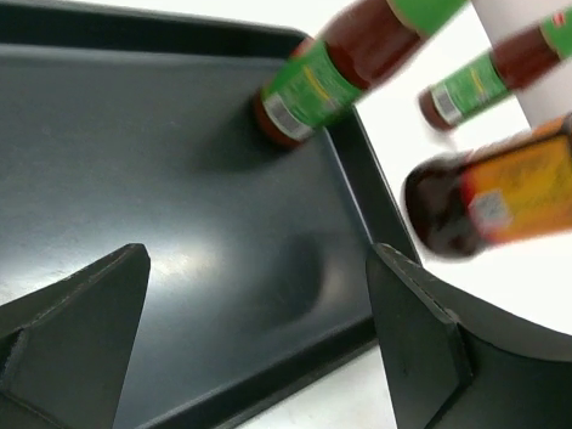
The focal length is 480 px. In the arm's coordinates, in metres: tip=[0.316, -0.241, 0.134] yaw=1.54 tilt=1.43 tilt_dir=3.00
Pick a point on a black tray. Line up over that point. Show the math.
Black tray: pixel (67, 131)
Spot straight below the gripper: (121, 332)
Gap right in the picture ≈ -0.047 m
Gap up in the picture ≈ 0.100 m
Picture right, in the arm's axes = (cos(yaw), sin(yaw)) = (cos(1.54), sin(1.54)) = (0.031, 1.000)
Picture up, in the arm's axes = (-sin(yaw), cos(yaw)) = (-1.000, 0.031)
Move = gap right × picture right + gap up × picture up = -0.047 × (0.031, 1.000) + 0.100 × (-1.000, 0.031) = (-0.101, -0.044) m
New position = tip + move = (0.316, -0.241) + (-0.101, -0.044) = (0.215, -0.285) m
Distance to move = √((-0.101)² + (-0.044)²) = 0.110 m
Lined up before the move (within 0.02 m)? 0.110 ≥ 0.02, so no
